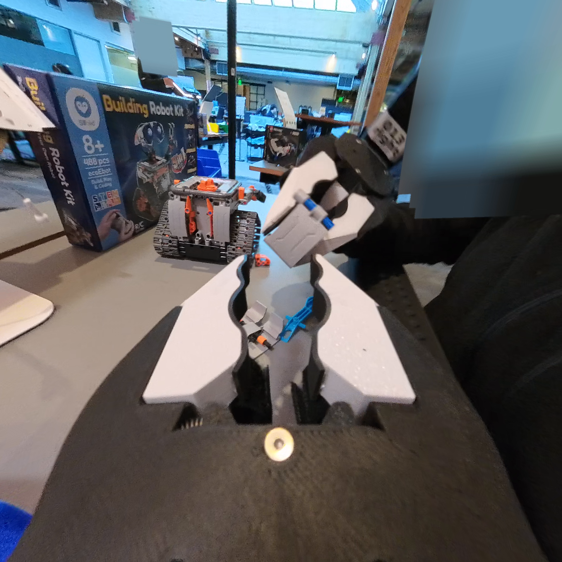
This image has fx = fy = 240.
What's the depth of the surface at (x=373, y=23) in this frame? 4.64 metres.
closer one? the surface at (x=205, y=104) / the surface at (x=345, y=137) The surface at (x=345, y=137), by the look of it.
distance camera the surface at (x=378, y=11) Looks like 4.31 metres.
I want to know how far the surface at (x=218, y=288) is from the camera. The surface at (x=218, y=288) sits about 0.10 metres away.
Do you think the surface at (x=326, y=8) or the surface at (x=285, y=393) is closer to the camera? The surface at (x=285, y=393) is closer to the camera.
